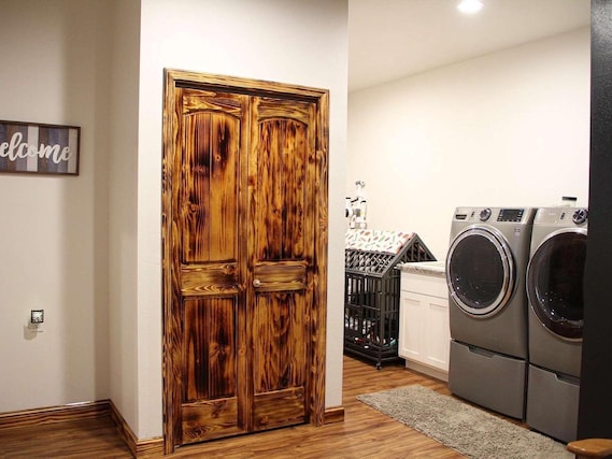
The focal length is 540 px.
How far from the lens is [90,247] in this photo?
3.44 meters

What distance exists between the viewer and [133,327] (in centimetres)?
294

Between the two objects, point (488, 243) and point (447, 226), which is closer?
point (488, 243)

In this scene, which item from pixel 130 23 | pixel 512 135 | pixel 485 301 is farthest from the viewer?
pixel 512 135

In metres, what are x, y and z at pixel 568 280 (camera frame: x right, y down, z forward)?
(1.57, 0.30, 3.25)

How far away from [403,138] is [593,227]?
11.5 feet

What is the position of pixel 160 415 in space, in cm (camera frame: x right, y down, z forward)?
(-79, 102, 293)

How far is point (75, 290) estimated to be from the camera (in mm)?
3406

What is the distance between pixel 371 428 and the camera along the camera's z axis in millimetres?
3378

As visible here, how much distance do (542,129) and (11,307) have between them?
13.6 feet

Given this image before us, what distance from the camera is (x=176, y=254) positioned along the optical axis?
2981 mm

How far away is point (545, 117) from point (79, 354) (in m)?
3.94

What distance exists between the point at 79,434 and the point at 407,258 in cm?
296

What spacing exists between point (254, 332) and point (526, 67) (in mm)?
3231

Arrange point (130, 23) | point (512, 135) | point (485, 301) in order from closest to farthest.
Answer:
point (130, 23)
point (485, 301)
point (512, 135)

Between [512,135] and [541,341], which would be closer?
[541,341]

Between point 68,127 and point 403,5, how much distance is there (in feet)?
7.90

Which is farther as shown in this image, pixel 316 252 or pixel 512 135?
pixel 512 135

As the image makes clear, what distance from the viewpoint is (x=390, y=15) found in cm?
398

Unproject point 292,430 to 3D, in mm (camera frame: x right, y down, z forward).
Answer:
(-86, 1234, 3306)

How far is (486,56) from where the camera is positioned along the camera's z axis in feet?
16.1

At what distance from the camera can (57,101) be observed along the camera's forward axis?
3346 millimetres

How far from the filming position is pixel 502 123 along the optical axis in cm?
479
